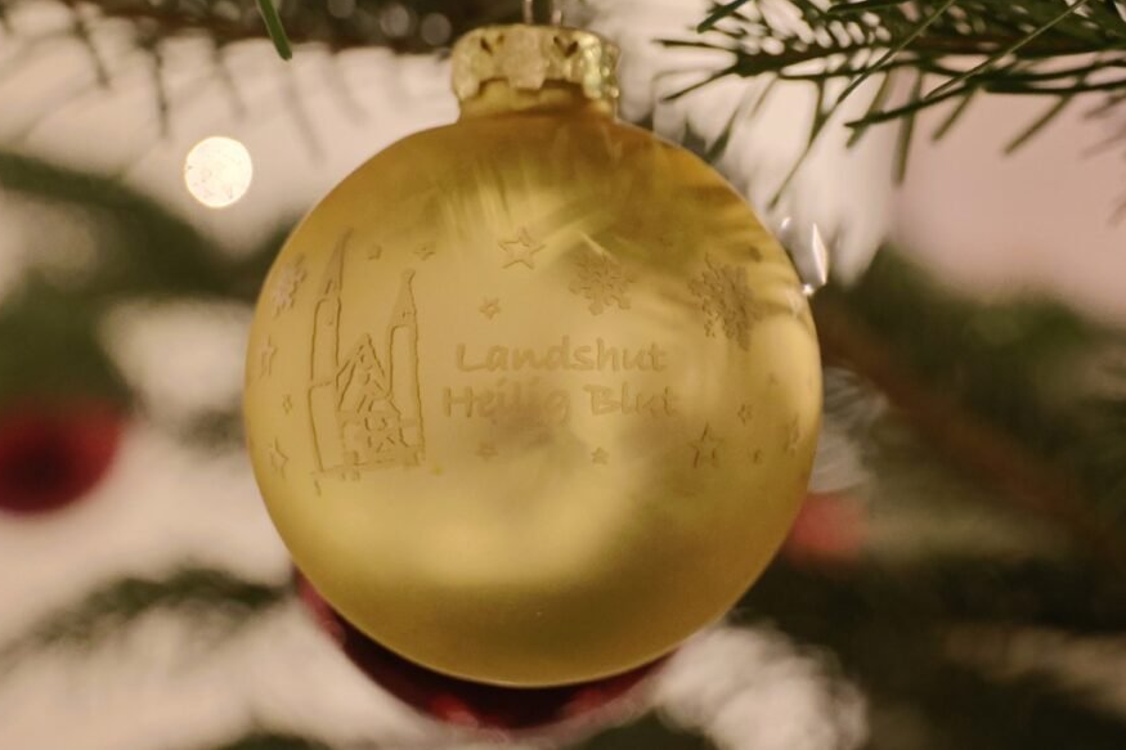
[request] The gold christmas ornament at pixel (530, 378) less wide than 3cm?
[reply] no
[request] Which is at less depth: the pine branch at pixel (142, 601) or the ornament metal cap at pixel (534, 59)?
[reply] The closer one is the ornament metal cap.
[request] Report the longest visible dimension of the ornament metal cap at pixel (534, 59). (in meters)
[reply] I'd guess 0.023m.
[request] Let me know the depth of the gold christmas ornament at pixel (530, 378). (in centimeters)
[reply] I'd estimate 22.1cm.
